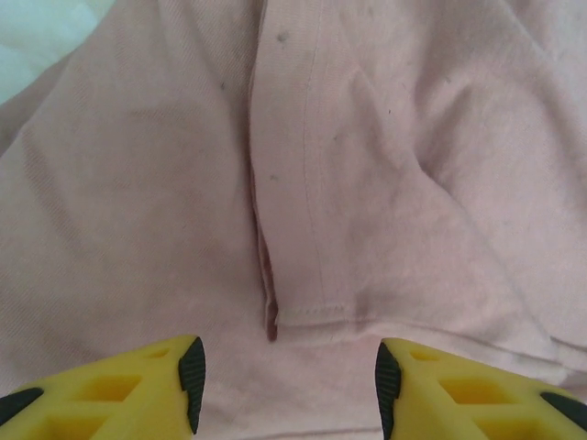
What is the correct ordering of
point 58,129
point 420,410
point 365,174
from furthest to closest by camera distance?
point 365,174 > point 58,129 > point 420,410

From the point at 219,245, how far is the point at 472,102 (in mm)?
116

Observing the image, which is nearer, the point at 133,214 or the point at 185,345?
the point at 185,345

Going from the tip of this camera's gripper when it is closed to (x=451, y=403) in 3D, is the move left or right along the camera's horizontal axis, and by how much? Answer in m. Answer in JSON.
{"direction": "right", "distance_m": 0.027}

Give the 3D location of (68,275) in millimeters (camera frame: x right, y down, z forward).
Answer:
(-73, 17, 119)

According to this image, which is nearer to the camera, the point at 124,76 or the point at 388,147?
the point at 124,76

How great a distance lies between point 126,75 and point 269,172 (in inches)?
2.23

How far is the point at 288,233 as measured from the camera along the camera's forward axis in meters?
0.13

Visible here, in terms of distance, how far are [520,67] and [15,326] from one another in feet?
0.70

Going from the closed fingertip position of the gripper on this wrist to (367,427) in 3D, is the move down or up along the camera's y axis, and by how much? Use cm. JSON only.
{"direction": "down", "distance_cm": 5.0}

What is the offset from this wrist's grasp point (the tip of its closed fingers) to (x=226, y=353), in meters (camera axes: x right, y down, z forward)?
(-0.023, 0.014, 0.038)

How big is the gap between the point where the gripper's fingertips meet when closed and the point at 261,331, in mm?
42

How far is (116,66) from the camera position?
117mm

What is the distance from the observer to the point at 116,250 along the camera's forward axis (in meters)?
0.12

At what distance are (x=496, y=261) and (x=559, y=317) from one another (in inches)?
1.79

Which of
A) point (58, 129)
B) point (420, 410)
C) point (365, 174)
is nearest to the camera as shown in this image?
point (420, 410)

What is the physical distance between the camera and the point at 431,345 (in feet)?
0.49

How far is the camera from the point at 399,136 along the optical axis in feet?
0.46

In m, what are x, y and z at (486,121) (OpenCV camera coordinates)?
(0.082, -0.042, 0.148)

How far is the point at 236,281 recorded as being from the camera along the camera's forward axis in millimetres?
130

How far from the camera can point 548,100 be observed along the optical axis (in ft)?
0.50

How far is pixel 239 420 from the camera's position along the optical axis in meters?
0.14

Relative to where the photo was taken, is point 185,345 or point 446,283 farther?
point 446,283

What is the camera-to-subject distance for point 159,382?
6.7 cm

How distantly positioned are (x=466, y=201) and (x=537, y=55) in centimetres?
6.9

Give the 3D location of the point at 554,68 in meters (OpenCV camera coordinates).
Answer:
(0.114, -0.066, 0.152)
